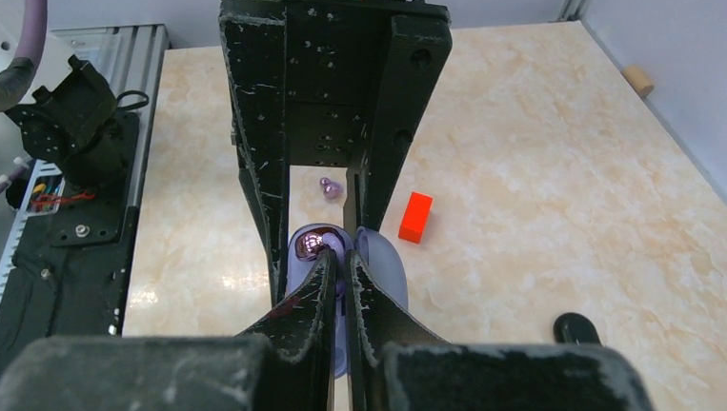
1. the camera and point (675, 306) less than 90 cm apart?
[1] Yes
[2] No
1
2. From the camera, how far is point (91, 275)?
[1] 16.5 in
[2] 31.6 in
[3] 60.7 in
1
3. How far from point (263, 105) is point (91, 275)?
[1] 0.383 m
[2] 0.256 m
1
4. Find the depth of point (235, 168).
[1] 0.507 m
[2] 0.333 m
1
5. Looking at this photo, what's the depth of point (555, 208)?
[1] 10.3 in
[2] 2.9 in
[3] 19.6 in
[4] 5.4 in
3
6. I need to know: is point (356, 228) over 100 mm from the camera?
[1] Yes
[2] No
1
